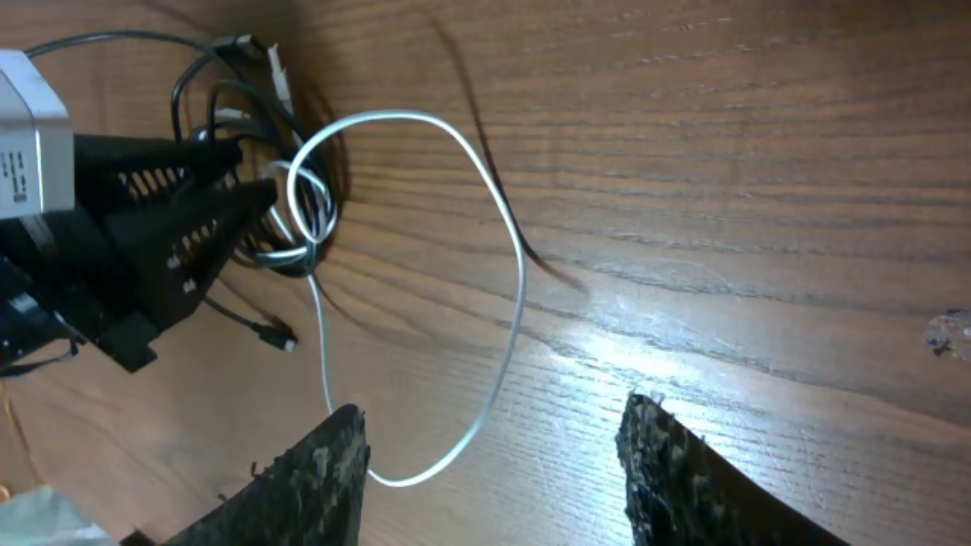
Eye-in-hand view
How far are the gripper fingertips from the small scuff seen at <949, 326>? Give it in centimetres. ~15.7 centimetres
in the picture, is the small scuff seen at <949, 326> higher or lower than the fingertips higher
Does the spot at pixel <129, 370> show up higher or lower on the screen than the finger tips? higher
